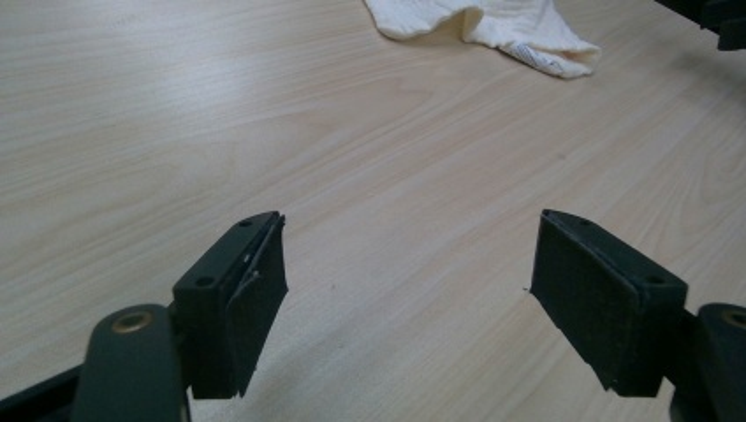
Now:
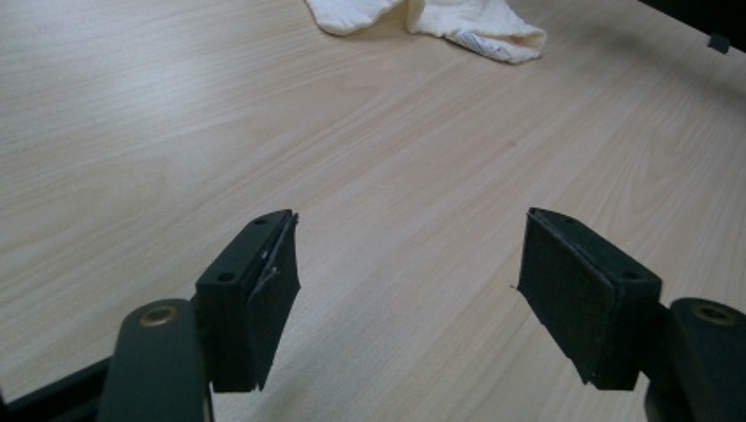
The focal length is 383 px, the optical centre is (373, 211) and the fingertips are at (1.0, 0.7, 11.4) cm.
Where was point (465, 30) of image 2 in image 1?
[519, 43]
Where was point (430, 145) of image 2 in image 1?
[480, 151]
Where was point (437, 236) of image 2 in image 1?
[484, 239]
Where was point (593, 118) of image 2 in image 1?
[645, 137]
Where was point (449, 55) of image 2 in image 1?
[502, 66]
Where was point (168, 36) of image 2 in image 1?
[239, 30]
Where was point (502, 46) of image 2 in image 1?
[555, 61]
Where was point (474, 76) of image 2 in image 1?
[526, 88]
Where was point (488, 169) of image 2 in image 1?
[536, 179]
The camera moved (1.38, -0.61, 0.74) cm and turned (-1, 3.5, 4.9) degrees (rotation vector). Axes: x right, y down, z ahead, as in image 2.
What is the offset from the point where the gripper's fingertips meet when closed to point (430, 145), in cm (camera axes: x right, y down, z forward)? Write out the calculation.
In image 1: (480, 151)
Lens distortion: small
Corrected for the turn = (480, 151) rotated by (1, -3.5, -4.9) degrees = (450, 137)
Disparity in x = 450 - 430 = 20 px
Pixels from centre = 450 - 373 = 77 px
Depth = (focal length * move right - pixels from centre * move ahead) / disparity = (383 * 1.38 - 77 * 0.74) / 20 = (528.54 - 56.98) / 20 = 471.56 / 20 = 23.6 cm
Right of the camera = (x - centre x) * depth / focal length = (430 - 373) * 23.6 / 383 = 3.5 cm
Down from the camera = (y - centre y) * depth / focal length = (145 - 211) * 23.6 / 383 = -4.1 cm
Offset = (right, down, depth) - fingertips = (3.5, -4.1, 23.6) - (1.0, 0.7, 11.4) = (2.5, -4.8, 12.2) cm
Between the fingers? no
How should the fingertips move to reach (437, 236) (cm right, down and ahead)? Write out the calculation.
In image 1: (484, 239)
Lens distortion: small
Corrected for the turn = (484, 239) rotated by (1, -3.5, -4.9) degrees = (461, 223)
Disparity in x = 461 - 437 = 24 px
Pixels from centre = 461 - 373 = 88 px
Depth = (focal length * move right - pixels from centre * move ahead) / disparity = (383 * 1.38 - 88 * 0.74) / 24 = (528.54 - 65.12) / 24 = 463.42 / 24 = 19.3 cm
Right of the camera = (x - centre x) * depth / focal length = (437 - 373) * 19.3 / 383 = 3.2 cm
Down from the camera = (y - centre y) * depth / focal length = (236 - 211) * 19.3 / 383 = 1.3 cm
Offset = (right, down, depth) - fingertips = (3.2, 1.3, 19.3) - (1.0, 0.7, 11.4) = (2.2, 0.6, 7.9) cm
Between the fingers? no
